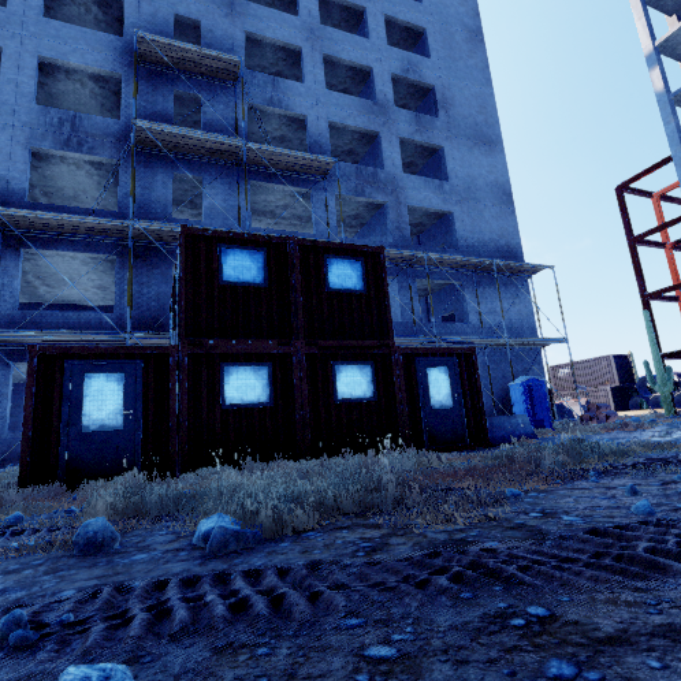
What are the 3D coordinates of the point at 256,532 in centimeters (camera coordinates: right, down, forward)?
(-55, 125, 288)

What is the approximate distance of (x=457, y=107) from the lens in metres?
25.3

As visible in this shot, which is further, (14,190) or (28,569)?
(14,190)

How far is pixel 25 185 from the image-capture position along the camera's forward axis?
51.2ft

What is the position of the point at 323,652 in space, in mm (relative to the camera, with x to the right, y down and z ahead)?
(-52, 951, 1349)

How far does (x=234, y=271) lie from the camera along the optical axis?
9573 mm

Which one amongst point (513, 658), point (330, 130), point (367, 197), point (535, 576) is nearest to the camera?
point (513, 658)

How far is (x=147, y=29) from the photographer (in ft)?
61.6

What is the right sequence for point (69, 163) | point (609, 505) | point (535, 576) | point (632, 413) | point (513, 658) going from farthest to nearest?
1. point (632, 413)
2. point (69, 163)
3. point (609, 505)
4. point (535, 576)
5. point (513, 658)

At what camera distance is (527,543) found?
2.34 meters

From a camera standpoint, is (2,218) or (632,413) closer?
(2,218)

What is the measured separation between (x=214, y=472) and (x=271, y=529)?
475cm

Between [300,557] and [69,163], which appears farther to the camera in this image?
[69,163]

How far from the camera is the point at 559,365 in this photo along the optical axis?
4006 centimetres

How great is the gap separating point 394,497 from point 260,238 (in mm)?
7476

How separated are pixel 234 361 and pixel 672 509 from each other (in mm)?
7679

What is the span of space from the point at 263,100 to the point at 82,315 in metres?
12.6

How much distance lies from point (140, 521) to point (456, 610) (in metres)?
3.26

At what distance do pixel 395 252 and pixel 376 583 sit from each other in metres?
18.0

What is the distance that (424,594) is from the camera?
173cm

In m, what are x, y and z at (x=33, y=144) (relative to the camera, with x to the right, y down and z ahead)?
(-11.23, -7.20, 15.99)

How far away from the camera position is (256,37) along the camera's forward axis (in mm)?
21168

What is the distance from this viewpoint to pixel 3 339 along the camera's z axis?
539 inches
